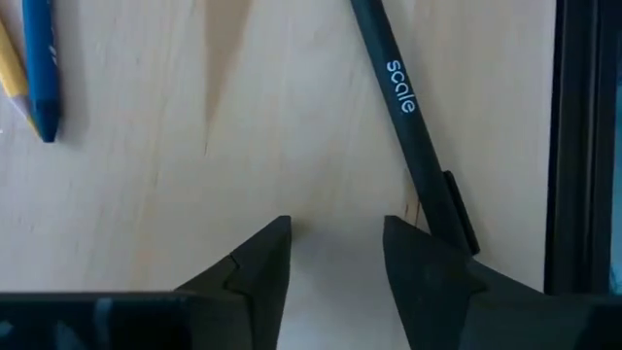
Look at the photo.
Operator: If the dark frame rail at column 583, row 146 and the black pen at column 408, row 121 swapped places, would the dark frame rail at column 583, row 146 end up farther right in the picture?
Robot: no
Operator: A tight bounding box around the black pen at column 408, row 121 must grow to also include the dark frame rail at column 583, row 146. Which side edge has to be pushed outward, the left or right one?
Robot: right
